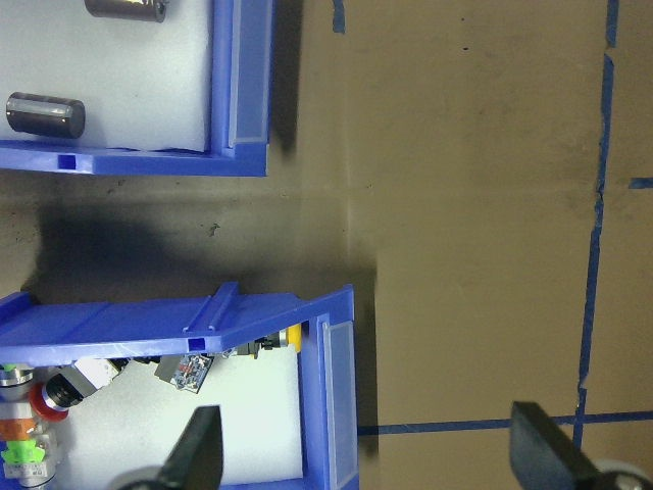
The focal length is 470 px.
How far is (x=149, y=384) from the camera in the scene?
1.395 feet

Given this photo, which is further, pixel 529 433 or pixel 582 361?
pixel 582 361

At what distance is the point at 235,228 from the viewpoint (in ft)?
1.396

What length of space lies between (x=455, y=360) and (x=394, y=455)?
11.7cm

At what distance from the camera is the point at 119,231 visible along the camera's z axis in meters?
0.421

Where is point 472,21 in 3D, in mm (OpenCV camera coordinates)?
(121, -189, 401)

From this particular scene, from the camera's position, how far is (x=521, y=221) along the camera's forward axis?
1.431ft

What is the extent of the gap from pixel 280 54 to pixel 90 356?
0.904 feet

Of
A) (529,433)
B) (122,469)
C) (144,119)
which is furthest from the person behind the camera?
(122,469)

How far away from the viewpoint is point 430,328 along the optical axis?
45.2 cm

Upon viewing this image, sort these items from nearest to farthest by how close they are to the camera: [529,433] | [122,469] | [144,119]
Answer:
1. [529,433]
2. [144,119]
3. [122,469]

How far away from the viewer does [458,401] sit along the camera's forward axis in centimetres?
46.8

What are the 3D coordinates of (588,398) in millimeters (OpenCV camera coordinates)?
(260, 156, 475)

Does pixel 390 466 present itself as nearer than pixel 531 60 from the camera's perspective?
No

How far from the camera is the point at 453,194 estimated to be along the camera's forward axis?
42.8 cm

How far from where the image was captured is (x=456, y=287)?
1.462 ft

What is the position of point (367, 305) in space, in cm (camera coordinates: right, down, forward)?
(3.5, 5.8, 44.5)

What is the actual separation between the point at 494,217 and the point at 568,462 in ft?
1.133

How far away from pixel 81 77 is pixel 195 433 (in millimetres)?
348

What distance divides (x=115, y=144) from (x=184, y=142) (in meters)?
0.055

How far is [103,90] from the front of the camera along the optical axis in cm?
37.7

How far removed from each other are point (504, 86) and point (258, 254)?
264mm

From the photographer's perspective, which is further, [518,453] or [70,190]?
[70,190]
